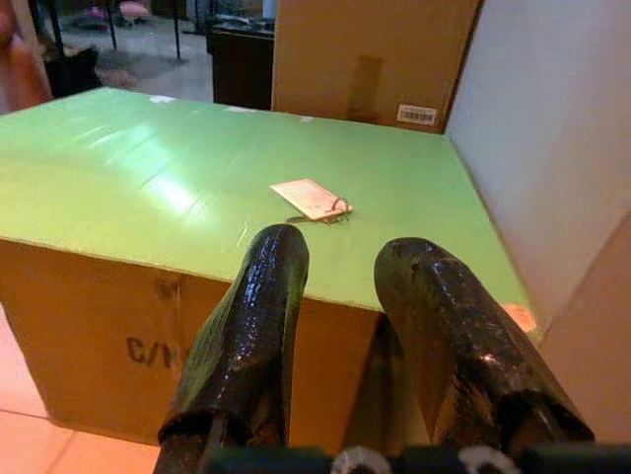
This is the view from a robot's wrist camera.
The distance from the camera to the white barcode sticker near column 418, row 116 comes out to 72.2 cm.
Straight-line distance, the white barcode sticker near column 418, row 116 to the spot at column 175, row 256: 55.2 cm.
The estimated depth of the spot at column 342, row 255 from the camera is 34.1 cm.
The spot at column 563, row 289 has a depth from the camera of 29.8 cm.
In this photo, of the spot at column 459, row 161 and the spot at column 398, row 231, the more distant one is the spot at column 459, row 161.
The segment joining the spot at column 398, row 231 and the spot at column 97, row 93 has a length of 62.3 cm.
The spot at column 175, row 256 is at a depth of 31.6 cm.
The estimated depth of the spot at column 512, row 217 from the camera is 41.4 cm.
